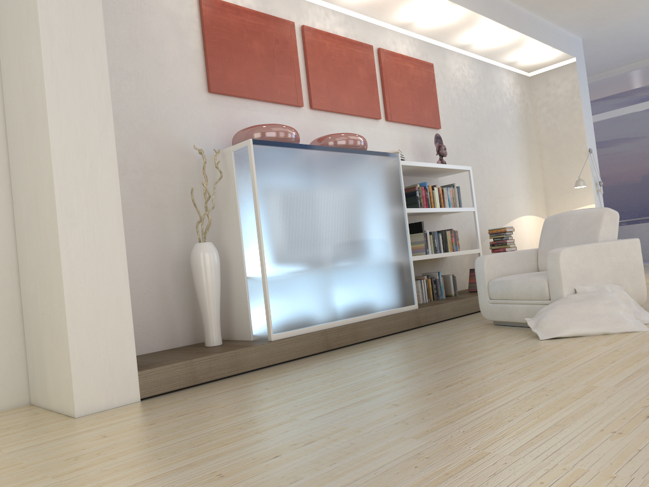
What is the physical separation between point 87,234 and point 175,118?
5.11 ft

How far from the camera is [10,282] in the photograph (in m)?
3.37

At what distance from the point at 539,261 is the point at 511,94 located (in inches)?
165

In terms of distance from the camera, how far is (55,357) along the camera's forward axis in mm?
3028

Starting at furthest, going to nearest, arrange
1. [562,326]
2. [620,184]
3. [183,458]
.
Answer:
1. [620,184]
2. [562,326]
3. [183,458]

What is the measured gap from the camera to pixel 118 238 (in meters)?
3.12

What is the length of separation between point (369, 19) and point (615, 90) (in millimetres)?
7610

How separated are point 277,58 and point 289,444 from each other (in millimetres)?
3812

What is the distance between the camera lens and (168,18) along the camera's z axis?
4311 mm

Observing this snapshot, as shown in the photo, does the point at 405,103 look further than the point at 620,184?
No

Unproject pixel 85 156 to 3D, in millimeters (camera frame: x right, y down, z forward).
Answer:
(-1293, -468, 3037)

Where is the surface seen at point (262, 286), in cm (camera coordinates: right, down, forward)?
(-43, 29, 387)

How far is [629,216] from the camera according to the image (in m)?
14.1

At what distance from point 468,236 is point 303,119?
9.35 feet

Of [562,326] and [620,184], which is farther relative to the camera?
[620,184]

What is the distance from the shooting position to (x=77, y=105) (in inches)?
120

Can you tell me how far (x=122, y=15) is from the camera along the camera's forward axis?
13.3ft

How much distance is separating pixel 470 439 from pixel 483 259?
290 centimetres

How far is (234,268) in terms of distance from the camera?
4.08 m

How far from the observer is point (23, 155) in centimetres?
324

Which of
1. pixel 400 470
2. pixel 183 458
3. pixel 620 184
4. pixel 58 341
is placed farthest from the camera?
pixel 620 184

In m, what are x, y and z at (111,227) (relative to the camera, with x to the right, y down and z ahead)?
(-1.17, -0.09, 3.10)

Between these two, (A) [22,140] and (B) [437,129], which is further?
(B) [437,129]
